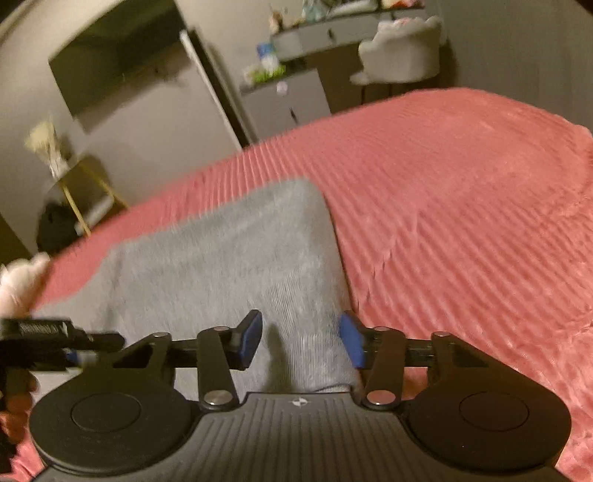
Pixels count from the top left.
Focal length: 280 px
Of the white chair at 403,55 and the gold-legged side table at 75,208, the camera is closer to the white chair.
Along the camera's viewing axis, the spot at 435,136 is 15.7 inches out.
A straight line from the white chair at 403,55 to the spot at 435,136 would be 39.9 inches long.
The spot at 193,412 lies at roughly 2.0 inches from the camera.
